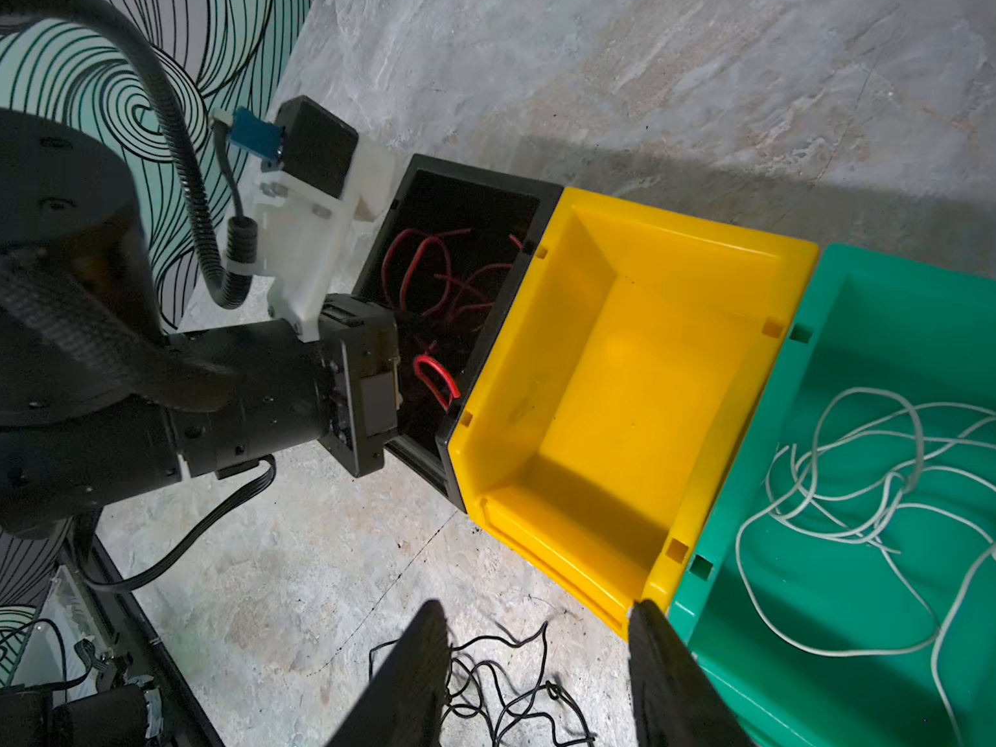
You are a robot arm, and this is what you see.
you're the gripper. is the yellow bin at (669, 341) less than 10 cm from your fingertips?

nope

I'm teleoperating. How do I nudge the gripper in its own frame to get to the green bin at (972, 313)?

14.4 cm to the right, 4.0 cm up and 7.2 cm forward

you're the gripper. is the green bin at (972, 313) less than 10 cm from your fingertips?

nope

